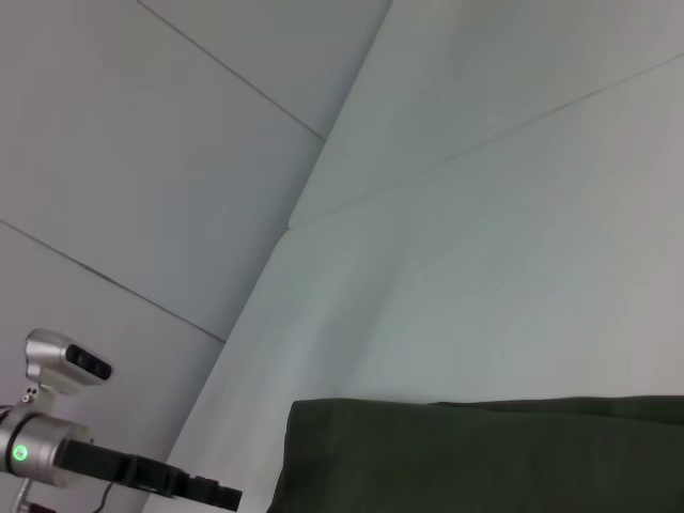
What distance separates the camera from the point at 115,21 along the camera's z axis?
1007 mm

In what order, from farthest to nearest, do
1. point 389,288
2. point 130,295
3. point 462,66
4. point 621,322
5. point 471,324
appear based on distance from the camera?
point 130,295, point 462,66, point 389,288, point 471,324, point 621,322

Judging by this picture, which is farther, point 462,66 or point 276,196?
point 276,196

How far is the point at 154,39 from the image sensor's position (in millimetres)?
1038

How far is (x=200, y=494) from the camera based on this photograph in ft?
1.723

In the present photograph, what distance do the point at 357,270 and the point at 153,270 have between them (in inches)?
16.29

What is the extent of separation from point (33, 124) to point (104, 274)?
0.235m

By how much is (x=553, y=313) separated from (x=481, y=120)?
0.309m

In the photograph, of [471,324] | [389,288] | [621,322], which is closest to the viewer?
[621,322]

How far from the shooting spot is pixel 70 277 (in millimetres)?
949

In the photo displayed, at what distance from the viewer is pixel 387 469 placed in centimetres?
47.8

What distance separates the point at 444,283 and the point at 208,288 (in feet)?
1.881

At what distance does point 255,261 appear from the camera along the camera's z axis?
109.6cm

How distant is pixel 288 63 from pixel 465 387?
2.755ft

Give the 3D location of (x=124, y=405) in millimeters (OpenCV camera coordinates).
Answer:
(-333, 218, 969)

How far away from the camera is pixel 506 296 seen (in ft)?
1.603

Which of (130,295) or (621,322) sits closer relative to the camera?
(621,322)

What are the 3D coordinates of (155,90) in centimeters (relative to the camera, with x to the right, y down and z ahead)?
(-30.6, -26.8, 103.5)

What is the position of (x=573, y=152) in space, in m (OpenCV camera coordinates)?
(0.179, -0.085, 0.518)

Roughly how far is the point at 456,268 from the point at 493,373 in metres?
0.134

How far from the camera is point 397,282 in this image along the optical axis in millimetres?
645

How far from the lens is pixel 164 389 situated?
3.284ft

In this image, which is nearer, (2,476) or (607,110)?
(607,110)
